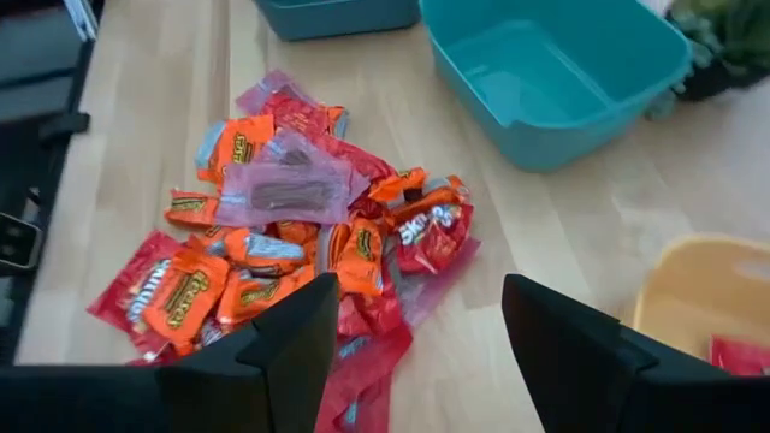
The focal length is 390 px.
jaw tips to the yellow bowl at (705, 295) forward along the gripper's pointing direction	12.8 cm
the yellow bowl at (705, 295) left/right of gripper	right
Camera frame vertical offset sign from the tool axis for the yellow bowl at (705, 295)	down
